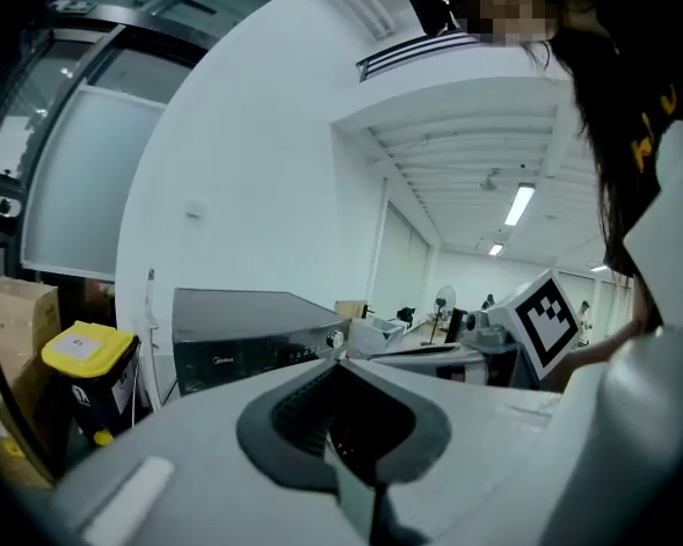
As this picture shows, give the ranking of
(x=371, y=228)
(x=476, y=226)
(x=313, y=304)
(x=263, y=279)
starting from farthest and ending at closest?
(x=476, y=226), (x=371, y=228), (x=263, y=279), (x=313, y=304)

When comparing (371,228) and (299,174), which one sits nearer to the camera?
(299,174)

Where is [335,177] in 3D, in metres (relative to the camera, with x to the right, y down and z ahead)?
(-0.049, -0.867, 1.472)

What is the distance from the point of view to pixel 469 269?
4544 mm

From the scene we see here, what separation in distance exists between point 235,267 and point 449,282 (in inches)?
216.37

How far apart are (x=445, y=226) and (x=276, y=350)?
14.743 feet

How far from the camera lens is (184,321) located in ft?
1.115

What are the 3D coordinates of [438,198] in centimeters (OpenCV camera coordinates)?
(166.5, -126.8, 264.1)

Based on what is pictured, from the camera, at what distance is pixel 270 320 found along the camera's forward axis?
50.8cm

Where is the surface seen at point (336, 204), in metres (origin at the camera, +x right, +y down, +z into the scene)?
(-0.041, -0.633, 1.546)

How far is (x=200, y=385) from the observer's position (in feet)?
0.911

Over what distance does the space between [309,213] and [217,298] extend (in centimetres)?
96.3

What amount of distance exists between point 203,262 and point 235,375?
775mm

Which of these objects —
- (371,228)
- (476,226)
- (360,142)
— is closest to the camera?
(360,142)

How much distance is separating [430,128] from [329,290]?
1.905 m

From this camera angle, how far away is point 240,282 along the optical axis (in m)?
1.010

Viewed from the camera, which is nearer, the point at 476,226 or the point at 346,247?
the point at 346,247

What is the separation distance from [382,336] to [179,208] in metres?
1.783

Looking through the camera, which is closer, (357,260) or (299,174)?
(299,174)

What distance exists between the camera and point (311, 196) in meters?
1.316

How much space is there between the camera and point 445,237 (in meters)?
4.486

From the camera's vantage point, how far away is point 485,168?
1.560m

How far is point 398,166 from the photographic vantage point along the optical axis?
6.881ft
